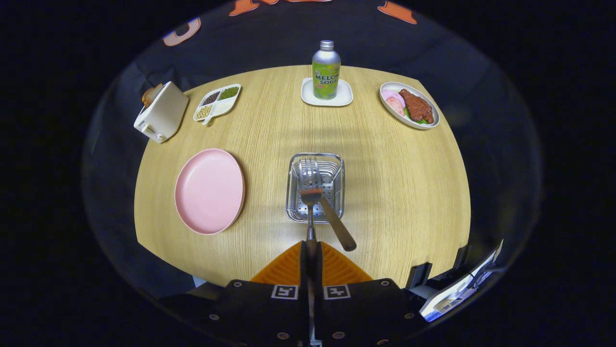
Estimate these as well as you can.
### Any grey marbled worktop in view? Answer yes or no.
no

### Estimate the distance from the camera to the worktop at (385,193). Answer in m. Answer in a sentence.
In this image, the depth of the worktop at (385,193) is roughly 0.286 m.

### Is the spot at pixel (237,179) less than 0.1 m away from where the picture was taken? Answer yes or no.
no

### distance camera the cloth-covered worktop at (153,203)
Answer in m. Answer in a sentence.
I can't spot any cloth-covered worktop.

### Find the pink plate and give the pixel.
(209,190)

